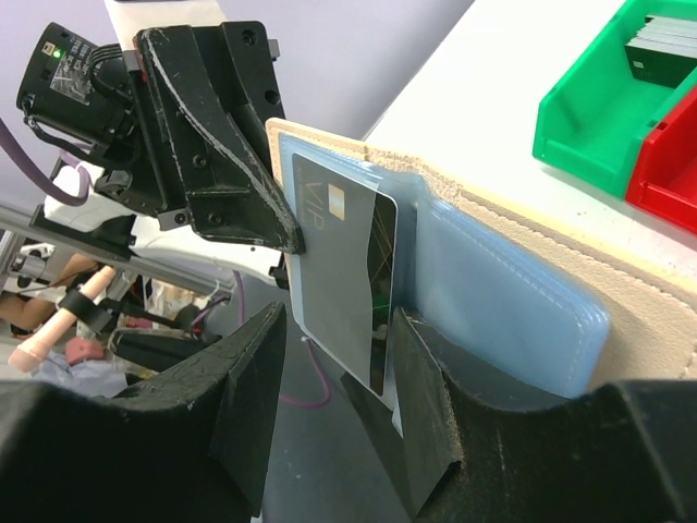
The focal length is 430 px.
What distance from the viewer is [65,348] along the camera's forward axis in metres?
2.44

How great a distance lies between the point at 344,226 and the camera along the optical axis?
143mm

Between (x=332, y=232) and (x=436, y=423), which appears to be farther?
(x=332, y=232)

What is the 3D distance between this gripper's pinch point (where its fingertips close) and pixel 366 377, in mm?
31

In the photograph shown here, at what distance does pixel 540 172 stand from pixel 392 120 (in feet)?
1.02

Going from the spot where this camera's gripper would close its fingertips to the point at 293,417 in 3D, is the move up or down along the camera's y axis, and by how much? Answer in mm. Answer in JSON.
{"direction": "down", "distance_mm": 222}

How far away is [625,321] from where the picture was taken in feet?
0.28

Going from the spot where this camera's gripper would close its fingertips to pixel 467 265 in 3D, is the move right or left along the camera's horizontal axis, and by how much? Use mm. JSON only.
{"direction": "right", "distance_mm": 33}

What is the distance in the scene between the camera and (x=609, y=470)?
0.115 ft

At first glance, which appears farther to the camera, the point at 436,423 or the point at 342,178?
the point at 342,178

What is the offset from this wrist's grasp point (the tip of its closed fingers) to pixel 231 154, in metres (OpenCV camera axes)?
(-0.047, -0.064, 0.035)

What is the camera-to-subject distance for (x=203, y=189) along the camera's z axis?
21.7 cm

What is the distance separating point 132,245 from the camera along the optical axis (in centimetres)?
54.4

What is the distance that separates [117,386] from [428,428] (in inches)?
110.67

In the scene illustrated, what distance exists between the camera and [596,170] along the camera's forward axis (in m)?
0.43

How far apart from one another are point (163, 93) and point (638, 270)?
20.3 centimetres

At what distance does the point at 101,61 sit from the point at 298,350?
0.52 metres

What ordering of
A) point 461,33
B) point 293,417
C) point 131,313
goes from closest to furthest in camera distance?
point 293,417, point 461,33, point 131,313

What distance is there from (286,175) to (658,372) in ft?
0.43

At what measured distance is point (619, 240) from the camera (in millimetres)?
432

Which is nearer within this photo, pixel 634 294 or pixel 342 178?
pixel 634 294

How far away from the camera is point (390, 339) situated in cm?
14.3

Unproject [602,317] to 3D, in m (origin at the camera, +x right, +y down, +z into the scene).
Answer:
(0.051, 0.011, 0.084)

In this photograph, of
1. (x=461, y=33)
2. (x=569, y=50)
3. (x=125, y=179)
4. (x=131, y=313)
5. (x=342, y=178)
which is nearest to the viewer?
(x=342, y=178)

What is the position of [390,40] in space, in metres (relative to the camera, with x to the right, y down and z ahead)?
(0.075, -0.372, 0.723)

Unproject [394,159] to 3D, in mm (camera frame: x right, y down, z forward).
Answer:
(14, -28, 120)

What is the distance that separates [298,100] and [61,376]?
8.024 ft
